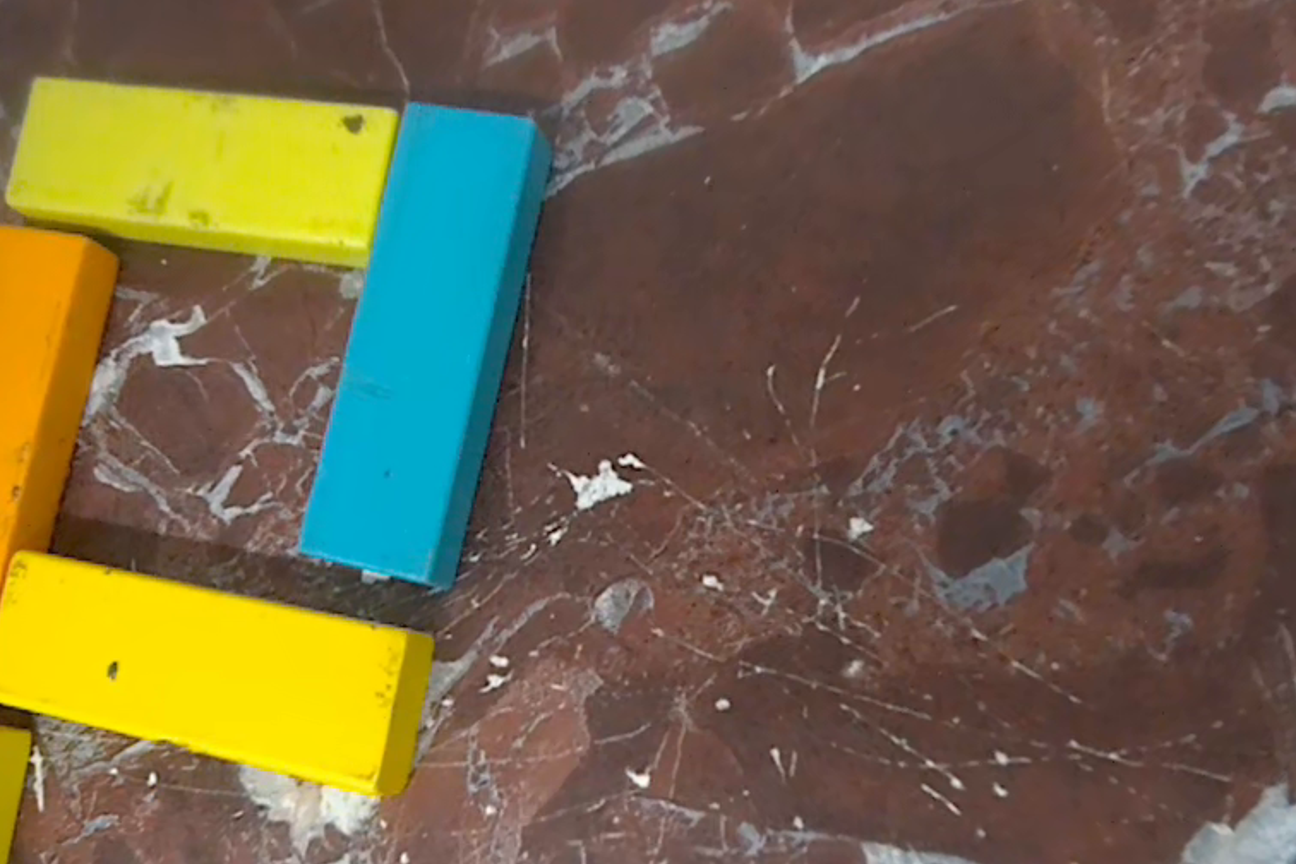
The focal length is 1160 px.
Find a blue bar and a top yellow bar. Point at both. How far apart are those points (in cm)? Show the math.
Blue bar: pixel (408, 432), depth ≈ 23.0 cm
Top yellow bar: pixel (134, 162), depth ≈ 25.3 cm
Offset in the image plane ≈ 8.5 cm
Depth offset = 25.3 - 23.0 = 2.3 cm
Distance = √(offset in the image plane² + depth offset²) = √(8.5² + 2.3²) = 8.8 cm
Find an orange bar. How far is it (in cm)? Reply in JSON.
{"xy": [31, 311], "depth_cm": 25.3}
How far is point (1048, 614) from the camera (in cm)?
21.4
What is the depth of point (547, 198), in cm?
24.7
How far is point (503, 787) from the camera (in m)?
0.230
